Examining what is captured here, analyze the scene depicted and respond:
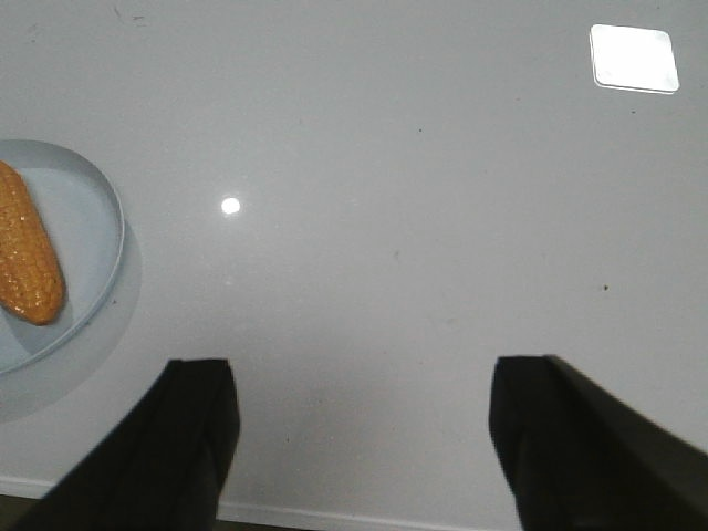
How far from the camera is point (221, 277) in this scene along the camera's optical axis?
1.265 feet

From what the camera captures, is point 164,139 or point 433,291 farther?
point 164,139

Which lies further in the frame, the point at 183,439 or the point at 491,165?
the point at 491,165

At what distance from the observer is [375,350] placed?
0.36m

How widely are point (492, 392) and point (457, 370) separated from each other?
0.26 metres

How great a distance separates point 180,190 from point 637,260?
0.34 m

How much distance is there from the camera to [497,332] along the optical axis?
37.4cm

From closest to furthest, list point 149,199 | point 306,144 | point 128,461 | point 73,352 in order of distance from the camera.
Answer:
point 128,461 < point 73,352 < point 149,199 < point 306,144

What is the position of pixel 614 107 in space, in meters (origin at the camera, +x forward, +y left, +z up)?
(0.468, -0.225, 0.123)

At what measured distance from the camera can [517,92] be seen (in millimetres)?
473

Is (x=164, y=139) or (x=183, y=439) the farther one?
(x=164, y=139)

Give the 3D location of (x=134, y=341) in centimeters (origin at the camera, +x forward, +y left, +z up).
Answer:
(36.3, 14.3, -5.9)

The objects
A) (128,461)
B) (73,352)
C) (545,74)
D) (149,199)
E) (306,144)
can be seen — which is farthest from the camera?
(545,74)

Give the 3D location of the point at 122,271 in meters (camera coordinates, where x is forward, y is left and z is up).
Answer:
(0.386, 0.161, -0.013)

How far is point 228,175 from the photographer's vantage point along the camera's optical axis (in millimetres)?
425

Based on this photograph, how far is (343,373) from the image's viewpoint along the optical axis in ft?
1.18

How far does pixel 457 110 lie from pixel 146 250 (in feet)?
0.90

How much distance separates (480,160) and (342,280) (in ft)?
0.50

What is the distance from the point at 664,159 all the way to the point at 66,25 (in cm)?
52.4

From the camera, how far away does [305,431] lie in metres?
0.34

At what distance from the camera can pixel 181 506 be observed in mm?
76

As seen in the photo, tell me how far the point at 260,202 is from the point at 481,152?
0.18 metres

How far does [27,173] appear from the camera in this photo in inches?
16.50
